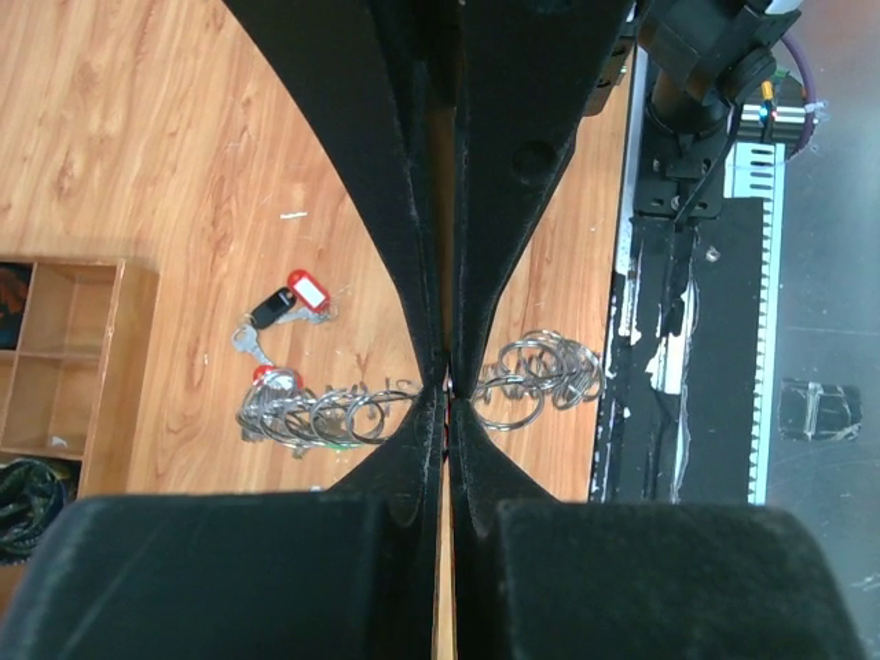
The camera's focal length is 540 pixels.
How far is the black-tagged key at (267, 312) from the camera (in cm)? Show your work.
Real span: about 4.5 cm
Endpoints: (253, 324), (292, 293)
Span in pixels = sqrt((292 - 253)^2 + (324 - 293)^2) = 50 px
Depth = focal length * real span / span in pixels = 540 * 4.5 / 50 = 48.6 cm
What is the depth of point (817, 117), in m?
0.450
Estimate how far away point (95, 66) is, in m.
0.569
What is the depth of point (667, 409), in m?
0.429
